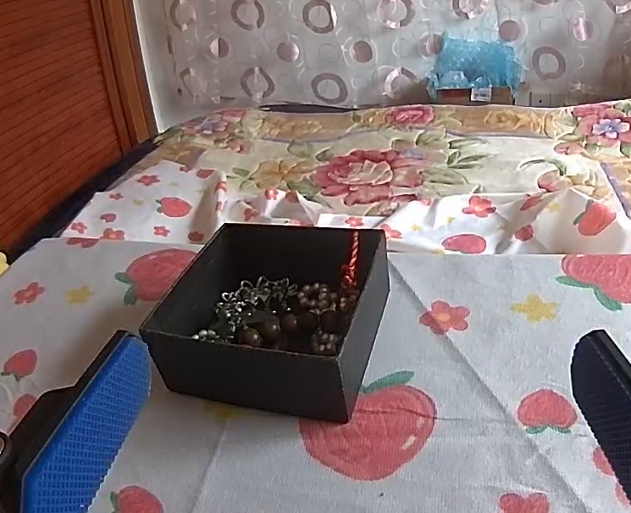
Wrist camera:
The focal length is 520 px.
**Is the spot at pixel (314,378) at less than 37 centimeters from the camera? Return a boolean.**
True

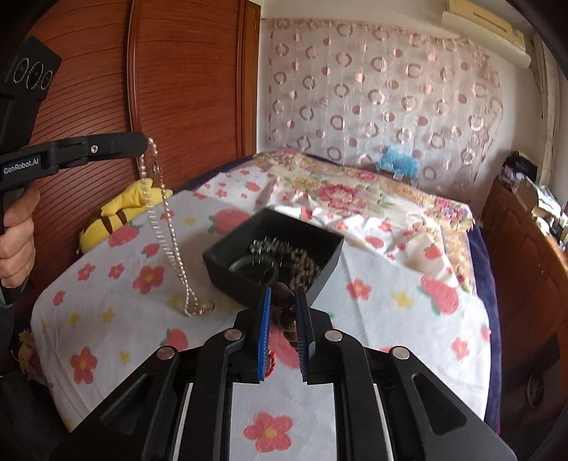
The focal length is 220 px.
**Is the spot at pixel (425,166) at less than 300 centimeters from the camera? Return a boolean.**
True

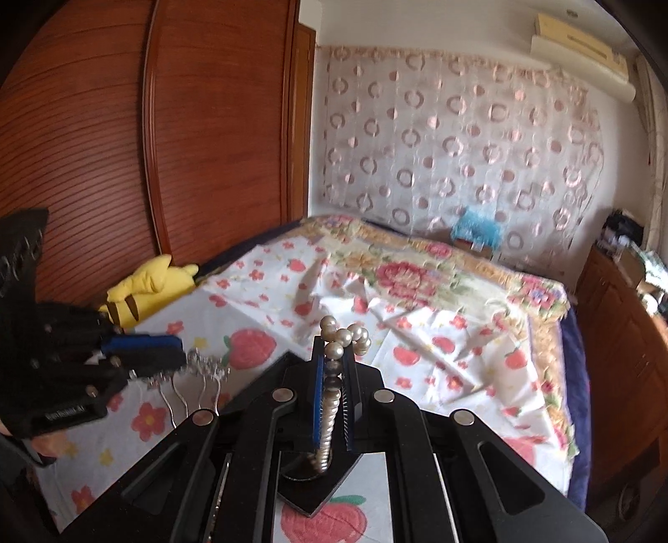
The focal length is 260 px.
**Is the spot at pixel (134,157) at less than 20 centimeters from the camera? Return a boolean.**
False

